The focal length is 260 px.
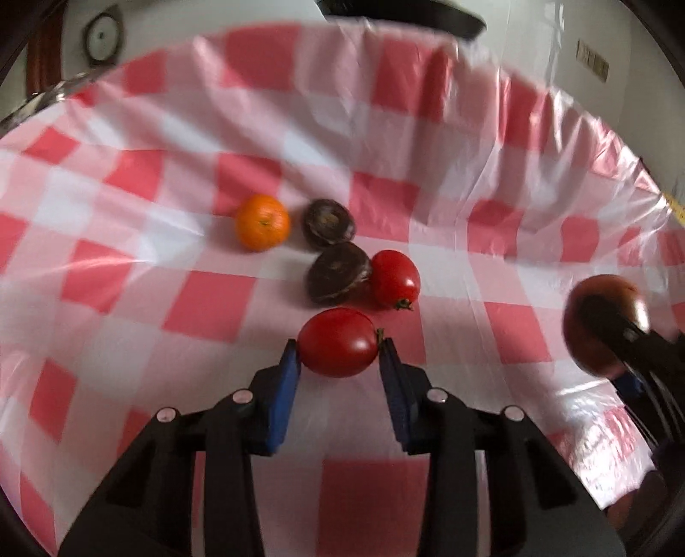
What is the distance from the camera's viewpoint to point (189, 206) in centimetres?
19.4

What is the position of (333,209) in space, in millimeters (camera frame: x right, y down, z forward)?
(-6, -54, 195)

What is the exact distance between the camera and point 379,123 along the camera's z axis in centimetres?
16.1

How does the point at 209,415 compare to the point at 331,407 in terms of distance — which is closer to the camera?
the point at 209,415

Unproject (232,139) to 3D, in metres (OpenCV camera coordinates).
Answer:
(-0.084, -0.110, 0.170)

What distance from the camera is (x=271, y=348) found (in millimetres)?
145

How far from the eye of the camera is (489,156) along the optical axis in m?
0.159

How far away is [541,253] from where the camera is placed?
0.688 feet

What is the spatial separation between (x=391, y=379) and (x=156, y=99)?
26.1 cm

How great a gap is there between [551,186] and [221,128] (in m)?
0.284

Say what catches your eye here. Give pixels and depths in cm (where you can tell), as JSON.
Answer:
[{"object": "round dial", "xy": [102, 38]}, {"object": "red-and-white checked cloth", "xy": [213, 300], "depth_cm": 16.3}, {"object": "red tomato", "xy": [395, 279], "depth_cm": 15.6}]

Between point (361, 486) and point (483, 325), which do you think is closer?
point (361, 486)

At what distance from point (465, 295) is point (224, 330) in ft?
0.569

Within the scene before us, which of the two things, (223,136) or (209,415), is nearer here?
(209,415)

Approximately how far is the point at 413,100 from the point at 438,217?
4.08 inches

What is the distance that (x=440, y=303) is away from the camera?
180 mm

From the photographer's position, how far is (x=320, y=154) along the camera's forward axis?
184 millimetres

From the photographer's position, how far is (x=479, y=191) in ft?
0.621
